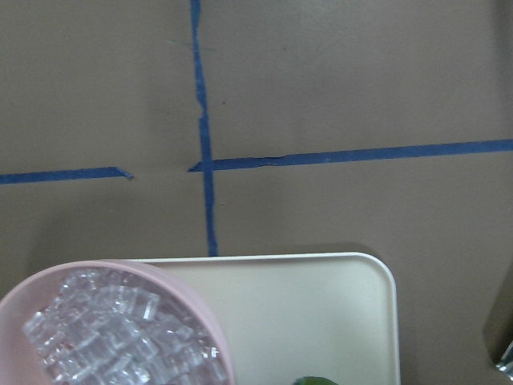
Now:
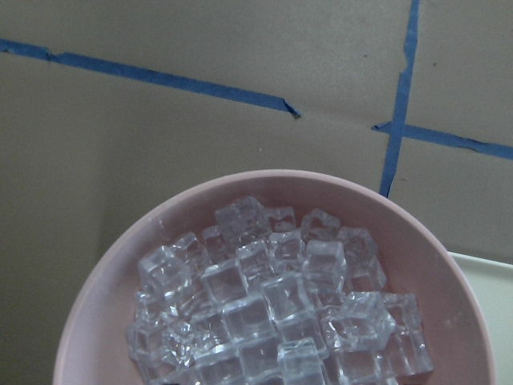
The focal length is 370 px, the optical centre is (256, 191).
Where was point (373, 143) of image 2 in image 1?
[192, 182]
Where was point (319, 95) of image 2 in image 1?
[142, 156]
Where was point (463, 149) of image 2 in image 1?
[262, 167]
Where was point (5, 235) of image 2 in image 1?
out of view
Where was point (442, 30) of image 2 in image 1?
[223, 69]
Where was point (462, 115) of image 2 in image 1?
[256, 138]
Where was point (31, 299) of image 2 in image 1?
out of view
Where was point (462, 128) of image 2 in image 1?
[259, 149]
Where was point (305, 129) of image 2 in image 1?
[140, 186]
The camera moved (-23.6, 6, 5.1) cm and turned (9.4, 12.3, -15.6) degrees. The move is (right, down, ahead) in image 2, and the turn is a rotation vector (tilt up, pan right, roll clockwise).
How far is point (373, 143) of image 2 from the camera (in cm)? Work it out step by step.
Same point in image 1: (192, 182)
Lens distortion: small
Without the rotation = (192, 182) rotated by (-9.4, -12.3, 15.6) degrees = (103, 214)
Parallax in x = 103 − 373 = -270 px
Pixels from centre = 103 − 256 = -153 px
Depth = (focal length × move right − pixels from centre × move ahead) ÷ parallax = (370 × (-23.6) − (-153) × 5.1) ÷ (-270) = (-8732 − (-780.3)) ÷ (-270) = -7951.7 ÷ (-270) = 29.5 cm
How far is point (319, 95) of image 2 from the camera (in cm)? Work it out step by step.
Same point in image 1: (142, 156)
Lens distortion: small
Without the rotation = (142, 156) rotated by (-9.4, -12.3, 15.6) degrees = (57, 173)
Parallax in x = 57 − 319 = -262 px
Pixels from centre = 57 − 256 = -199 px
Depth = (focal length × move right − pixels from centre × move ahead) ÷ parallax = (370 × (-23.6) − (-199) × 5.1) ÷ (-262) = (-8732 − (-1014.9)) ÷ (-262) = -7717.1 ÷ (-262) = 29.5 cm
